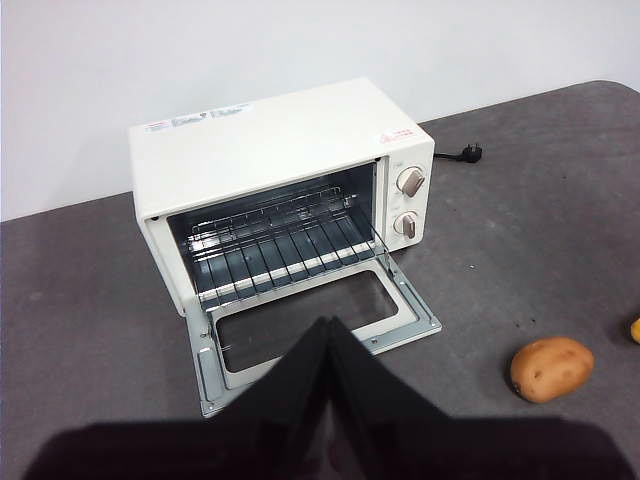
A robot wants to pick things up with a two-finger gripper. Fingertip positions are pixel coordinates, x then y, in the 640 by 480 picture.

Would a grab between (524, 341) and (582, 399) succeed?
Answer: Yes

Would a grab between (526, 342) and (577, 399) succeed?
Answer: Yes

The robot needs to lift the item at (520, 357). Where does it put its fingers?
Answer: [[529, 341], [571, 402]]

